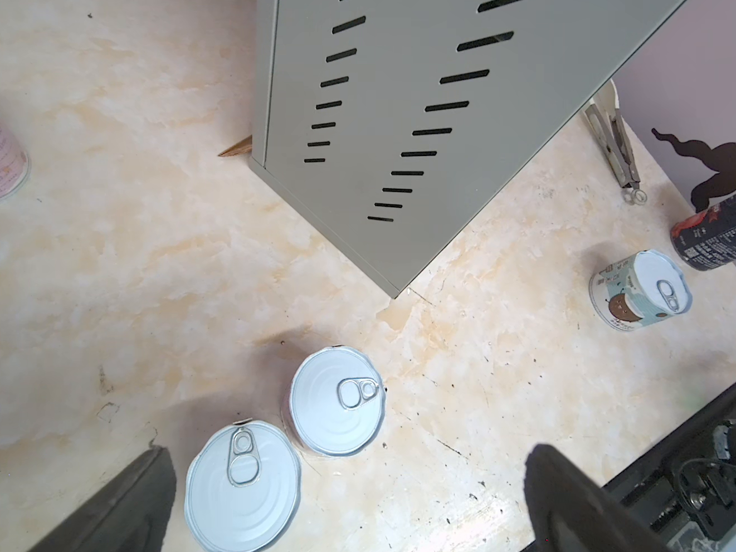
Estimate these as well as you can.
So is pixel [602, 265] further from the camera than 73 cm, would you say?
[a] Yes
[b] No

[b] No

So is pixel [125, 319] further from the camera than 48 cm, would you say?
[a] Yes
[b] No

[b] No

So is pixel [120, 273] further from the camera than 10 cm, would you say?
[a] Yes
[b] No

[a] Yes

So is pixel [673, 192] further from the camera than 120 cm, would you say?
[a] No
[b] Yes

[a] No

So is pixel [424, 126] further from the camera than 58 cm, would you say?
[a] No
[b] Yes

[a] No

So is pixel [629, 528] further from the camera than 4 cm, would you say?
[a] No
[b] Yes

[b] Yes

